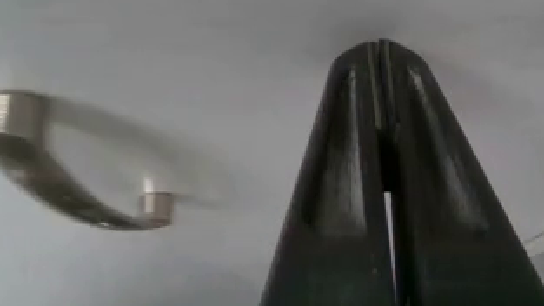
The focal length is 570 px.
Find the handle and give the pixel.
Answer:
[70,183]

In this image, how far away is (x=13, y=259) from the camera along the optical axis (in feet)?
3.169

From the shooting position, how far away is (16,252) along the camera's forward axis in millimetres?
968

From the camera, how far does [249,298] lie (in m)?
0.929

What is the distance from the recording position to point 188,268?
944mm

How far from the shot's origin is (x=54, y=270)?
957 mm

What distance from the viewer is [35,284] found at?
95.3cm
